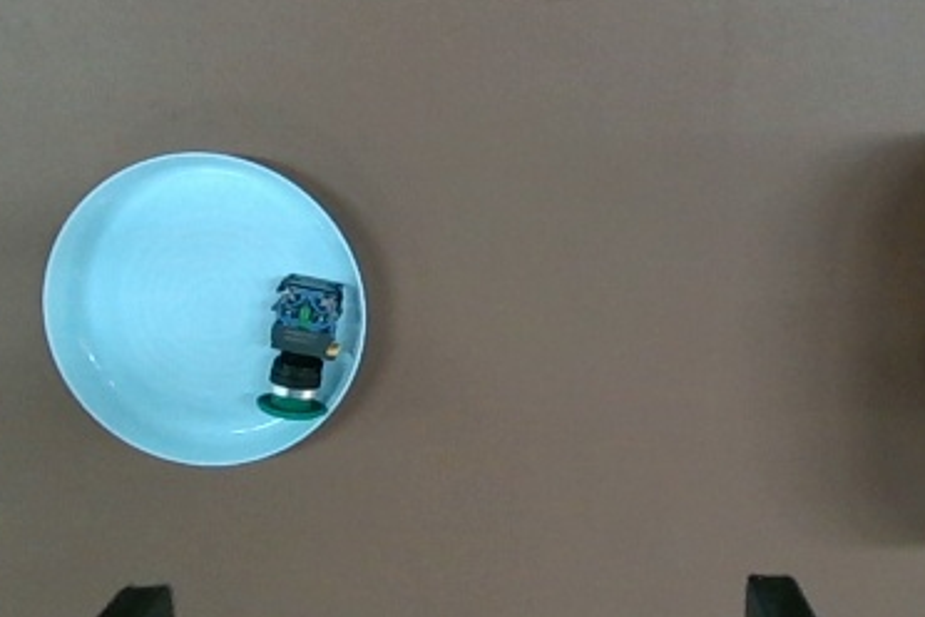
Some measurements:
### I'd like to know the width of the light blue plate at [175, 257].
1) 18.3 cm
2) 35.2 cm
1

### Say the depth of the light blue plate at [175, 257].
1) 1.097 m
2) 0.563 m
2

